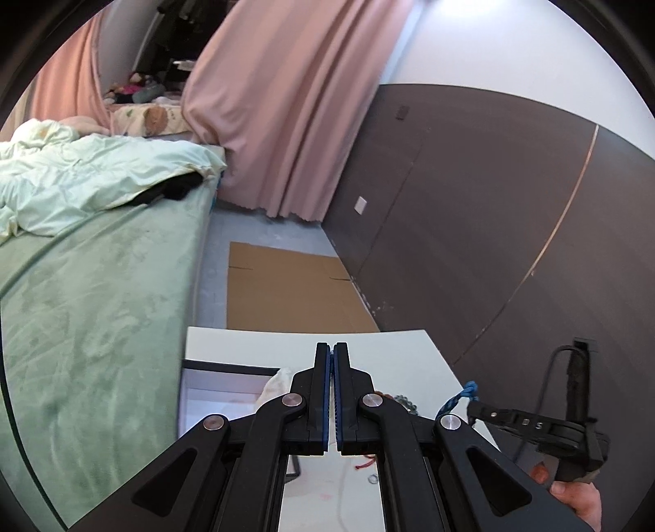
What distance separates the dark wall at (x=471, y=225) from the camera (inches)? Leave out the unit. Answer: 29.6
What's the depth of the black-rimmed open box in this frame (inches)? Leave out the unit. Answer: 9.2
